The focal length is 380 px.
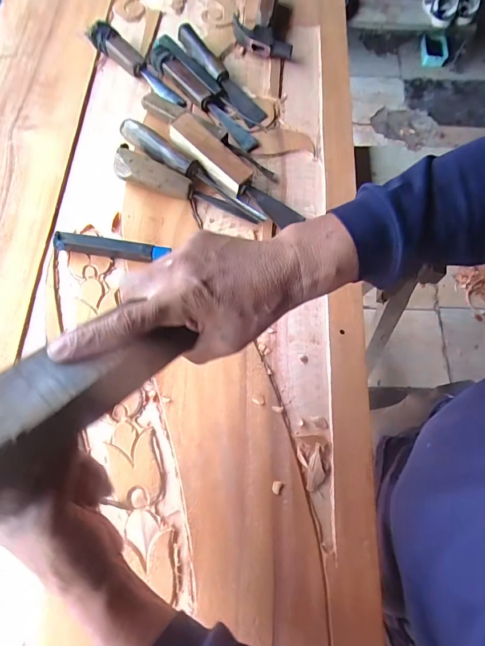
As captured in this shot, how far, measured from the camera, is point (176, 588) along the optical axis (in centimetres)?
36.9

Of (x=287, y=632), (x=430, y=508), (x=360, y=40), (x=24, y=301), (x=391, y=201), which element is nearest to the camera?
(x=391, y=201)

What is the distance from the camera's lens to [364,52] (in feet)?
5.505

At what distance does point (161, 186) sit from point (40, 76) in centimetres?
28.5

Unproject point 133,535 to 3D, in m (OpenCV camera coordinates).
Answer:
(-0.110, 0.215, 0.386)

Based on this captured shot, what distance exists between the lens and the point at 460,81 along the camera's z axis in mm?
1808

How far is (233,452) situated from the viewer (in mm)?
409

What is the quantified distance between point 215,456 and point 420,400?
0.356 meters

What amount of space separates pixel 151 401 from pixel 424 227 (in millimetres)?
322

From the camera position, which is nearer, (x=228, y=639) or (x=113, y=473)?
(x=228, y=639)

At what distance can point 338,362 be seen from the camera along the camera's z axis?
0.449 meters

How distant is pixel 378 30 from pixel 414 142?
482 millimetres

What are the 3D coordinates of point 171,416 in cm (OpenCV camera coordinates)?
(-7.9, 10.4, 42.2)

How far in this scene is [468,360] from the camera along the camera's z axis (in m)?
1.445

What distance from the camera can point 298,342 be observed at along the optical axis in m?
0.461

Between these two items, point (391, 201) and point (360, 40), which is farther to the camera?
point (360, 40)

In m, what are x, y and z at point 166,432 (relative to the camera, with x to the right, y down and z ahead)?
(-0.084, 0.120, 0.418)

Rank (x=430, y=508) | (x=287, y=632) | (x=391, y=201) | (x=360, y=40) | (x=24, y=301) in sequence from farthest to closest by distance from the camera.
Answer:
1. (x=360, y=40)
2. (x=24, y=301)
3. (x=287, y=632)
4. (x=430, y=508)
5. (x=391, y=201)

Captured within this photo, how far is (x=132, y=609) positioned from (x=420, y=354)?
4.485ft

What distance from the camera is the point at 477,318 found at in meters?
1.468

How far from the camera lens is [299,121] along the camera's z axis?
577mm

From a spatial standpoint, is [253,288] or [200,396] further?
[200,396]

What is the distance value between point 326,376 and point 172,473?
0.202 metres
